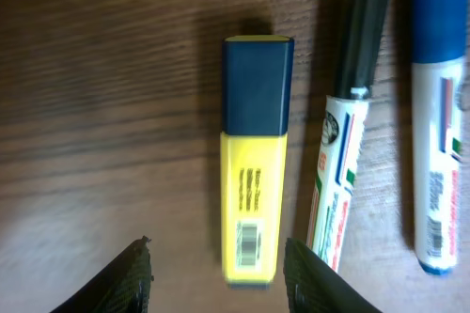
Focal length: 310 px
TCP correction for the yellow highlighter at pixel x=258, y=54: 1.2 centimetres right / 5.6 centimetres up.
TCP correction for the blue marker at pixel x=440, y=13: 7.0 centimetres right / 6.9 centimetres up.
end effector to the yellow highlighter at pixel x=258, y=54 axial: 2.7 centimetres.
